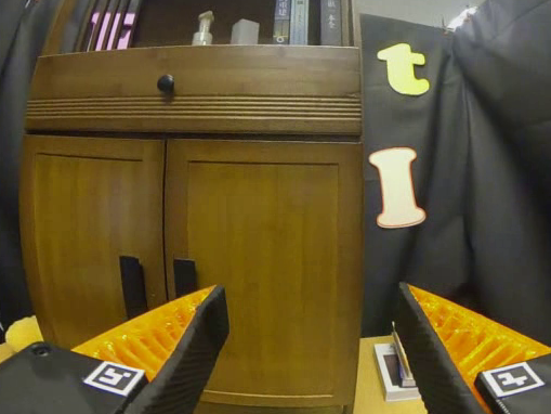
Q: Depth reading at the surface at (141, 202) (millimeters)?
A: 479mm
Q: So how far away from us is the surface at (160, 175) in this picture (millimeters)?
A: 477mm
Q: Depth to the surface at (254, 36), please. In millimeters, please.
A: 733mm
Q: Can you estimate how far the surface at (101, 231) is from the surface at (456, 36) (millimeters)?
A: 1525mm
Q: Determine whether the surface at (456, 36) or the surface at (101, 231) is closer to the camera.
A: the surface at (101, 231)
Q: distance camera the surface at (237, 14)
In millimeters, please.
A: 786mm
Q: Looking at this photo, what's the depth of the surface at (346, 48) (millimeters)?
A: 463mm
